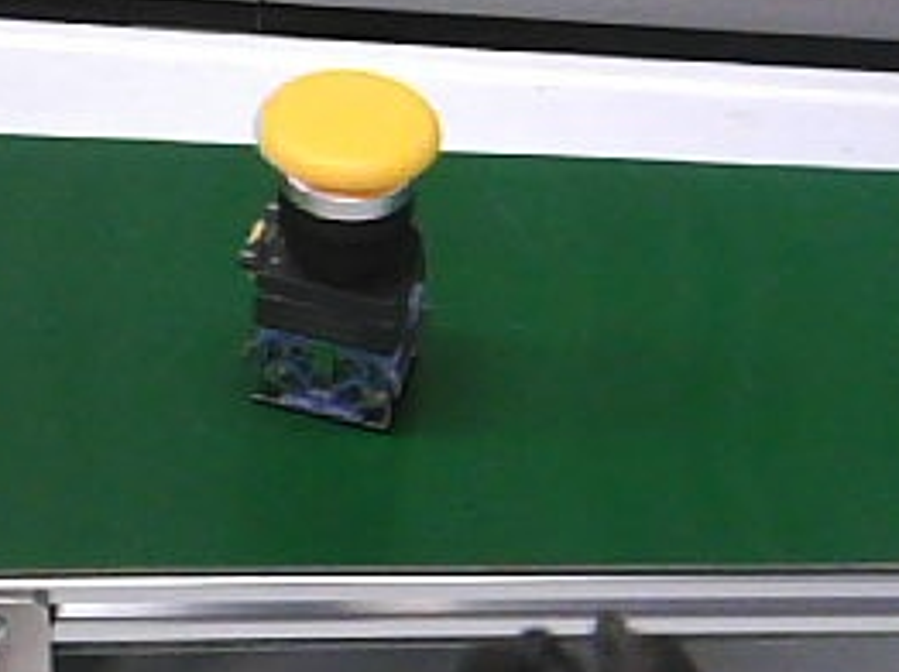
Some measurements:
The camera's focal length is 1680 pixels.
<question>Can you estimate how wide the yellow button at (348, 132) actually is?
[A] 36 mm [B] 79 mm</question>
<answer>A</answer>
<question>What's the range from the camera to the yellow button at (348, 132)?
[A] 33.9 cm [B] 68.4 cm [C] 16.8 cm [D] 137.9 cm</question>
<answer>A</answer>
